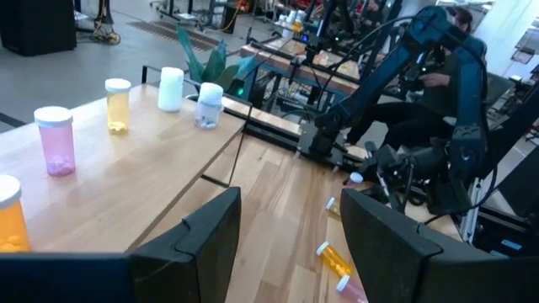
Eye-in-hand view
### Starting at the pink bottle at (53, 117) and applying the offset to the orange medicine bottle at (332, 259) twice, on which side of the orange medicine bottle at (332, 259) do you land, right or left?
Right.

### Imagine looking back at the camera from the far side of the scene. Would the pink bottle at (53, 117) be on your right or left compared to the orange medicine bottle at (332, 259)?
Right.

### Which of the pink bottle at (53, 117) or the orange medicine bottle at (332, 259) could a straight wire from the camera reach only using the longer length?
The orange medicine bottle.

